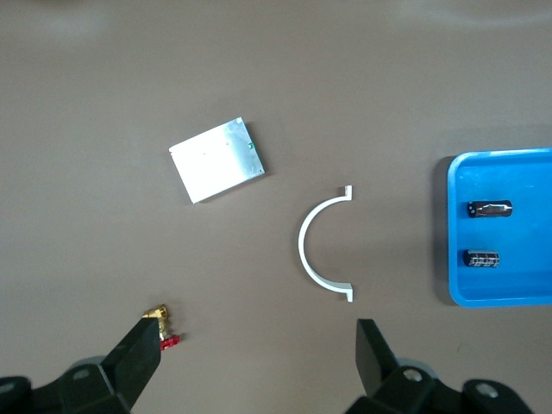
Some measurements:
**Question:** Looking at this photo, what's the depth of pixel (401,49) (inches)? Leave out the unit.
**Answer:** 22.2

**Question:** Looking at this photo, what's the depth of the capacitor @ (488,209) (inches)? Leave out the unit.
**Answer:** 21.8

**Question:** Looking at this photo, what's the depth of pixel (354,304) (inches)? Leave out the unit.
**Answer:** 23.5

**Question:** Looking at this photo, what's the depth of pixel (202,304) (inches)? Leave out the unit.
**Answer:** 23.7

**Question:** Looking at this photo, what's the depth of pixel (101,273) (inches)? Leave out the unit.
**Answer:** 23.6

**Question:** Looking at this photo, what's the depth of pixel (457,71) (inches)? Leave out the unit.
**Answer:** 22.3

